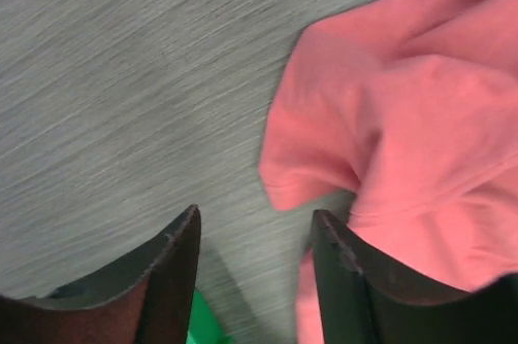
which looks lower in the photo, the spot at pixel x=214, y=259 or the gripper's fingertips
The spot at pixel x=214, y=259
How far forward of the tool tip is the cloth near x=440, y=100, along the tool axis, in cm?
9.6cm
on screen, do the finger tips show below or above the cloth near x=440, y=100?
Below
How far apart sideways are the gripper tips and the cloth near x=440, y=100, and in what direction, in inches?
Right by 4.1in
